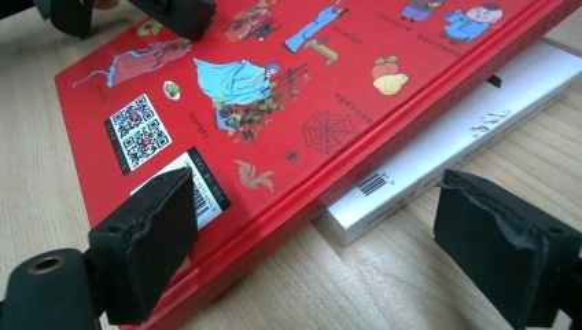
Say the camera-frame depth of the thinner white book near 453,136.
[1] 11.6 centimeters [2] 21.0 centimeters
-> 1
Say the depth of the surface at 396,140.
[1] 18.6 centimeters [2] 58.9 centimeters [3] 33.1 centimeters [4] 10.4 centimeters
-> 4
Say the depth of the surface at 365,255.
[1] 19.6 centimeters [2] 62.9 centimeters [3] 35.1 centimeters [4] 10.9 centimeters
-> 4
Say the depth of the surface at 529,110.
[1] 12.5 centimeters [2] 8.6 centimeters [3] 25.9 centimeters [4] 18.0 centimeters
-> 1
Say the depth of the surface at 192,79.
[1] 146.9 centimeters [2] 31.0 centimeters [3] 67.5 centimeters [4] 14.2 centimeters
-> 4
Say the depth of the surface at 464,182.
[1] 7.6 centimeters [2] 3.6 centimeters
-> 1
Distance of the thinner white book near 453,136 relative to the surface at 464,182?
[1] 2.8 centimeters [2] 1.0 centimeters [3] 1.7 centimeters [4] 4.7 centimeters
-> 4
